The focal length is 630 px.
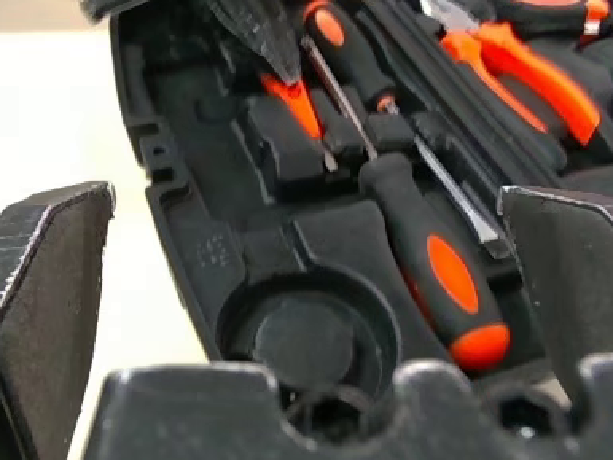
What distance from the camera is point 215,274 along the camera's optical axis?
215 mm

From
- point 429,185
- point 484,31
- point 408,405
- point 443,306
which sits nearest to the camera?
point 408,405

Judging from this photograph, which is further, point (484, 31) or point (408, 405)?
point (484, 31)

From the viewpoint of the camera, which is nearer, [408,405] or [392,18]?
[408,405]

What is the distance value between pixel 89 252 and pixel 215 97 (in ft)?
0.718

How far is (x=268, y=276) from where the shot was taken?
0.222 metres

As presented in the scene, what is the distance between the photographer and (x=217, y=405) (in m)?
0.048

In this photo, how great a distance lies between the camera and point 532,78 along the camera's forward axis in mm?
308

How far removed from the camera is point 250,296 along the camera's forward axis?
0.216 metres

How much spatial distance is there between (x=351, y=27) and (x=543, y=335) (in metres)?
0.255

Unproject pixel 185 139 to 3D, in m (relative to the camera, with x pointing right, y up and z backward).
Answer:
(-0.053, 0.040, -0.273)

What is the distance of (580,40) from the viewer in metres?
0.343

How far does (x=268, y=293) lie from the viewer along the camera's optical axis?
0.218 metres

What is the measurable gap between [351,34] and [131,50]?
4.34 inches

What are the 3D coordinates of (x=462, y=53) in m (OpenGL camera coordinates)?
(0.077, 0.088, -0.310)

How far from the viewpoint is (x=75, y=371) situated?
0.079 meters

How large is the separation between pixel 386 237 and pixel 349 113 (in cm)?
7.4

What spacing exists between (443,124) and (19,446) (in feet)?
0.799

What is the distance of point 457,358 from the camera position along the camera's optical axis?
0.212 meters

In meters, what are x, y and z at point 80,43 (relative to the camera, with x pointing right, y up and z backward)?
(-0.119, 0.099, -0.319)

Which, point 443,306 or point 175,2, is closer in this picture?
point 443,306

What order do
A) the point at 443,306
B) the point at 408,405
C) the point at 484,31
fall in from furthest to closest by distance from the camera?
the point at 484,31
the point at 443,306
the point at 408,405

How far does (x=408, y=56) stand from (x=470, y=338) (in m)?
0.151
